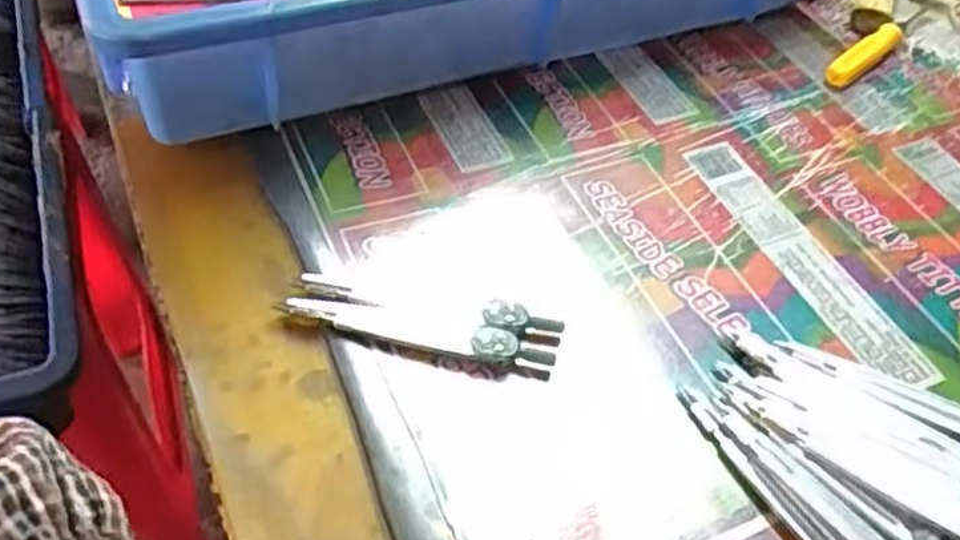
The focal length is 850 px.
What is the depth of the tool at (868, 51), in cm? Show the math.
Edge pixels: (825, 84), (903, 27)
Physical size across the view ≈ 5.9 cm
Size in pixels = √((903 − 825)² + (84 − 27)²) = 97 px
Depth = focal length × physical size / size in pixels = 850 × 5.9 / 97 = 51.7 cm
